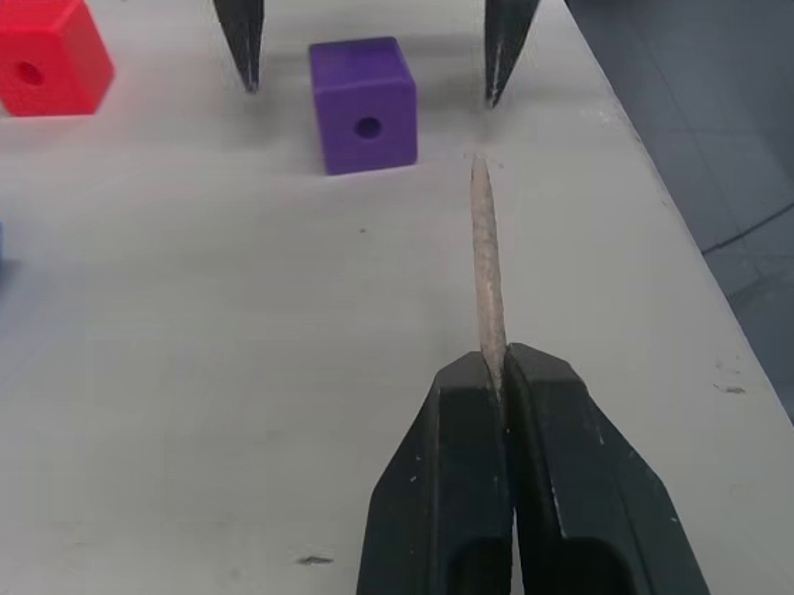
Q: Measuring sideways from the red block at 53,63, which edge of the frame, left or right, could a ruler reach in the shortest distance?
(A) left
(B) right
A: A
Q: From the camera's angle, does the small purple plastic cube at 364,87 head right if it's pushed at the red block at 53,63?
(A) no
(B) yes
A: A
